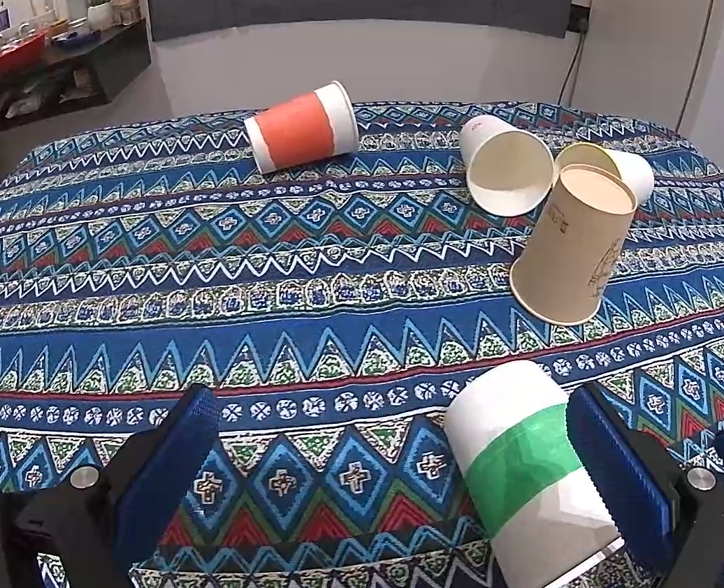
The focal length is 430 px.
From the lens, point 193,314 is about 0.260 metres away.
From the lens, point 462,52 is about 1.032 metres away.
The distance between the camera and point 472,238 comes out to 0.321 metres.
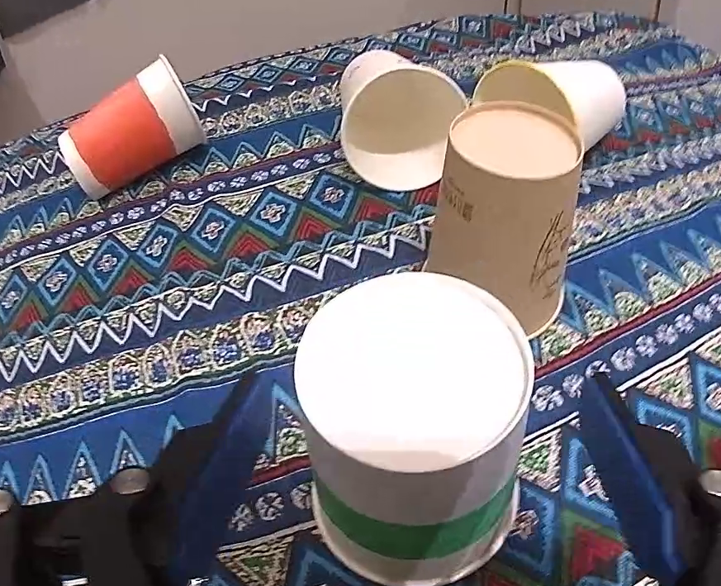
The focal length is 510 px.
From the lens, point 10,441 is about 0.201 metres away.
From the lens, point 559,31 is about 0.434 metres away.
The distance between the camera and point 483,412 comes out to 0.102 metres.
